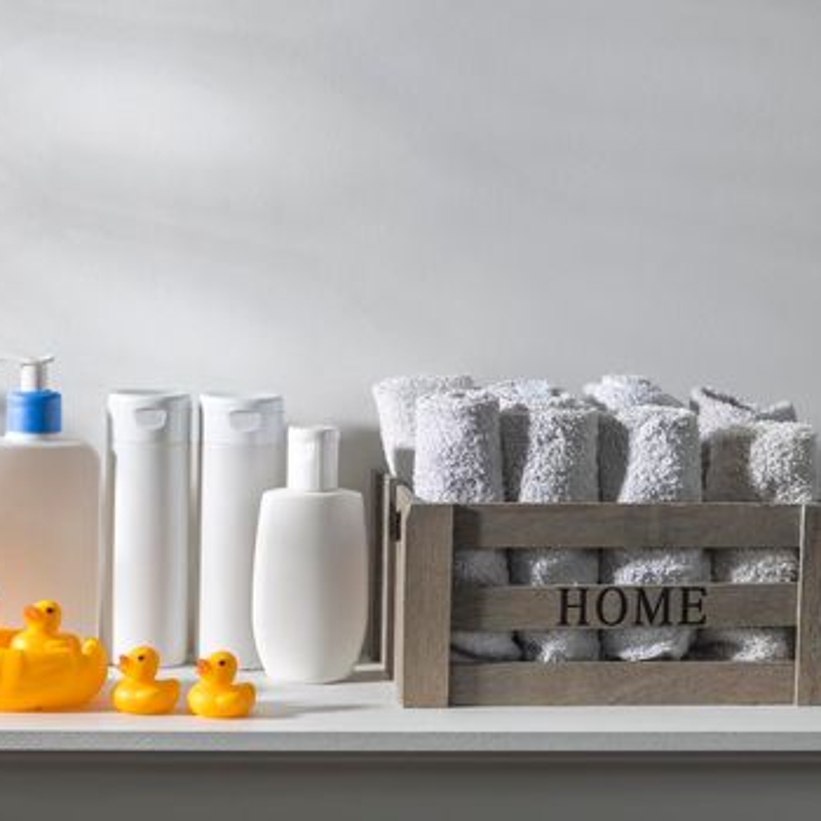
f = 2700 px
How long would the rolled gray towel at x=465, y=482 be if I held it up to a ruler in feet? Digits only.
Answer: 0.5
Estimate the distance that separates the rolled gray towel at x=465, y=482 and the wooden crate at x=601, y=606. (in feet) Digits only.
Answer: 0.3
Does the rolled gray towel at x=465, y=482 fit in 0.3 ft of space side to side? Write 1 for yes and 0 for no.
Answer: 1
The rolled gray towel at x=465, y=482 is how far from the camera in feet? Digits only.
Answer: 4.8
For this image, determine the depth of the wooden crate. (in feet) Digits only.
Answer: 4.8
